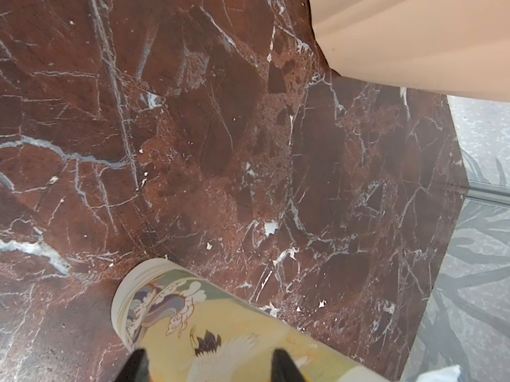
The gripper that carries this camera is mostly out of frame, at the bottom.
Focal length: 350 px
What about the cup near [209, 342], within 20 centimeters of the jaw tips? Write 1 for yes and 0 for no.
1

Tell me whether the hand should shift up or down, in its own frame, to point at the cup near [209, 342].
down

